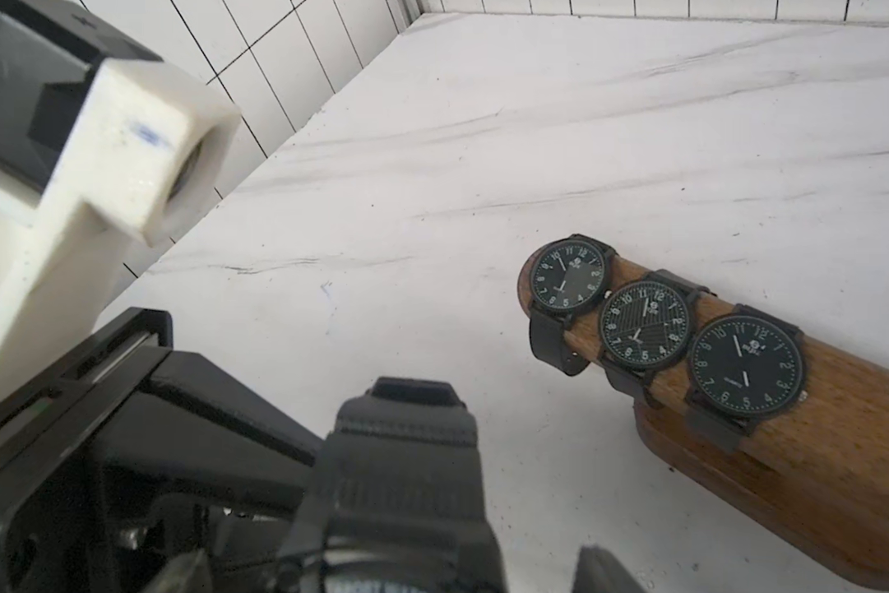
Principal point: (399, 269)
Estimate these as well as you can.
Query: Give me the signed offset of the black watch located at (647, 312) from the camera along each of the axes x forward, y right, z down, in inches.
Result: (10.0, 4.8, 0.8)
